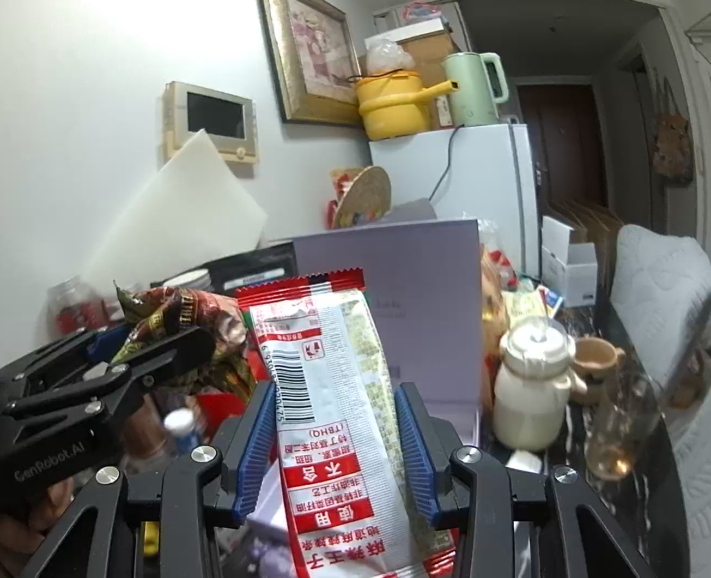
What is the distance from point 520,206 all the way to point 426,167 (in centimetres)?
31.0

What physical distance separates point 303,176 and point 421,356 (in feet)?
2.073

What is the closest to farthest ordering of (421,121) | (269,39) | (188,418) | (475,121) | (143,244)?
(188,418) < (143,244) < (269,39) < (475,121) < (421,121)

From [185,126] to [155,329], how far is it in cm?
50.4

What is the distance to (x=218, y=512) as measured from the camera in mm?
57

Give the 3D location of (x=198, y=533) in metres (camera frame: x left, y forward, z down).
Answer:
(0.029, 0.046, 0.046)

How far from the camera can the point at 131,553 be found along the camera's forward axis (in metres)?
0.044

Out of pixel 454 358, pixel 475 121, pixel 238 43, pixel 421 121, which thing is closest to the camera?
pixel 454 358

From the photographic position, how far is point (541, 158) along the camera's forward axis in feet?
10.043

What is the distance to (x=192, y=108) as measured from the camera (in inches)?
19.65

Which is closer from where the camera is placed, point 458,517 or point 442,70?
point 458,517

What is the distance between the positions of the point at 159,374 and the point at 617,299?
91.1cm

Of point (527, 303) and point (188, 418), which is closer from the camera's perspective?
point (188, 418)

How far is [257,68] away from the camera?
2.199 ft

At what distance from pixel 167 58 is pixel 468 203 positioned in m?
0.877

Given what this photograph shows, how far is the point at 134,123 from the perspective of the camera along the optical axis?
41.9 centimetres

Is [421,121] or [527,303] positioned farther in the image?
[421,121]

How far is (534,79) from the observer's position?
8.937 ft

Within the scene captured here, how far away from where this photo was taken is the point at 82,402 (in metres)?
0.093

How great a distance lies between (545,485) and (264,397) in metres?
0.087

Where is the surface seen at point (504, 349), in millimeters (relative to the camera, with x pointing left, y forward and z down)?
(-174, 359, 69)

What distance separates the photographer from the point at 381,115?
0.932m

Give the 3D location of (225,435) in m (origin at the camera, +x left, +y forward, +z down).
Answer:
(0.035, 0.080, 0.040)
